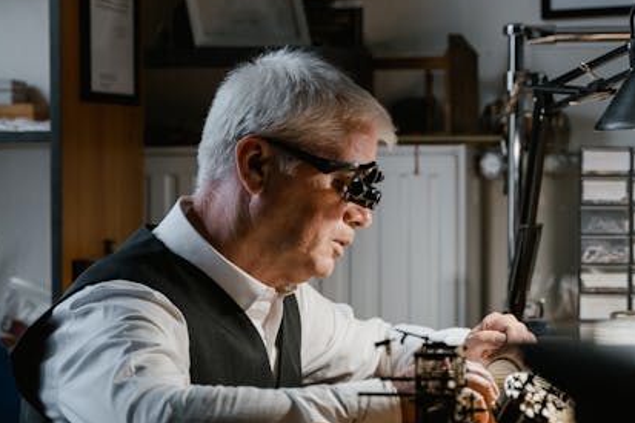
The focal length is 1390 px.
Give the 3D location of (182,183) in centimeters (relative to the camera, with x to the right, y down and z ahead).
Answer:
(-37, -8, 377)

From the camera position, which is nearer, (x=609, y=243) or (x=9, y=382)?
(x=9, y=382)

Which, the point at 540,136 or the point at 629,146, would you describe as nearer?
the point at 540,136

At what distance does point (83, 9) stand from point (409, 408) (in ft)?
5.68

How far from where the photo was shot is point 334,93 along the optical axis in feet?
7.52

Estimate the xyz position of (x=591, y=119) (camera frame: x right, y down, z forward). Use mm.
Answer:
(747, -252, 3792)

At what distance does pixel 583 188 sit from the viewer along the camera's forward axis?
11.6 ft

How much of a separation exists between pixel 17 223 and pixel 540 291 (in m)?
1.44

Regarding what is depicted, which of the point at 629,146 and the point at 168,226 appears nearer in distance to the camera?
the point at 168,226

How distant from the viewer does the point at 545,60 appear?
3.83 metres

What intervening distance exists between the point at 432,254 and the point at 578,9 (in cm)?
81

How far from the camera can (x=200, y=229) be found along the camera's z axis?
7.51 ft

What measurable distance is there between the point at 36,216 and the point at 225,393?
6.57 feet

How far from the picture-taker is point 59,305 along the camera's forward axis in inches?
82.6

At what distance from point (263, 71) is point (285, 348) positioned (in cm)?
49

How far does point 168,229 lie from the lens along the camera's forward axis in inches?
88.9

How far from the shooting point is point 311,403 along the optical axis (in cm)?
196

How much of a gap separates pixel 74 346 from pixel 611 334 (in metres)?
0.95

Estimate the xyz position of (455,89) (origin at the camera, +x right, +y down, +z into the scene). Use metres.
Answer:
(0.37, -0.32, 3.70)

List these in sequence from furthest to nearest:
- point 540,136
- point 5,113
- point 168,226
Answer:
point 5,113 → point 540,136 → point 168,226

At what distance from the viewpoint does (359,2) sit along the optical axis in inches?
153

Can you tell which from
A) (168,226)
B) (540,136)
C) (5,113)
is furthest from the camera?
(5,113)

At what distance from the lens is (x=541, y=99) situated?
9.67ft
